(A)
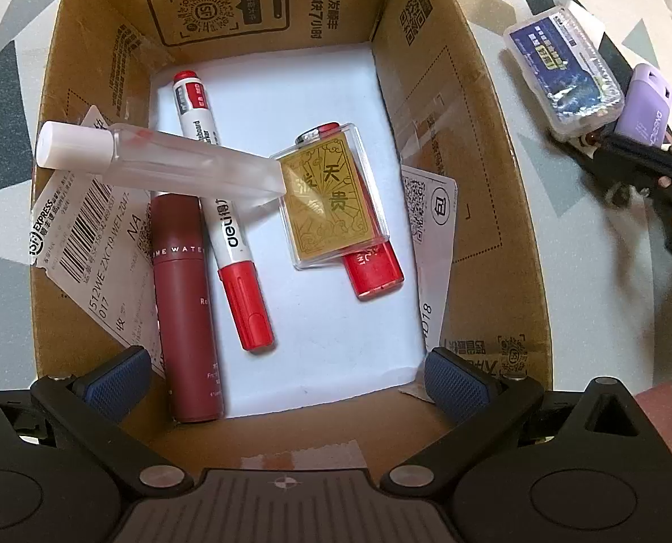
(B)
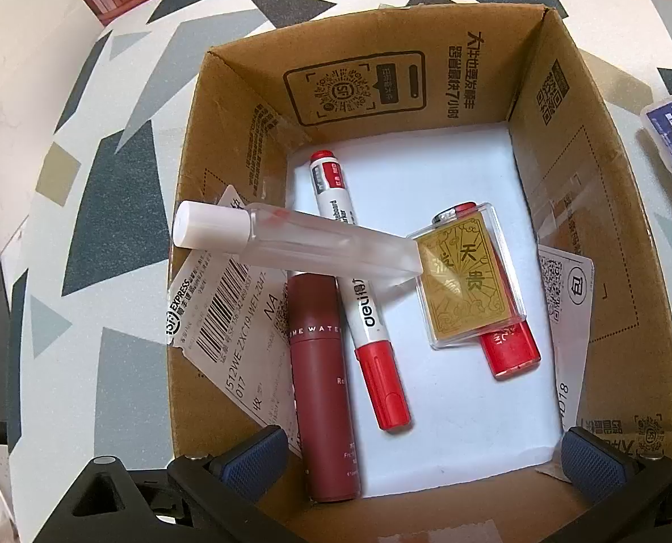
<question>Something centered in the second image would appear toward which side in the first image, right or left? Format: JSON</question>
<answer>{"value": "left"}</answer>
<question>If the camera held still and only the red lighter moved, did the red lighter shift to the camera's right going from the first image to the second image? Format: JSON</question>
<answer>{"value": "yes"}</answer>
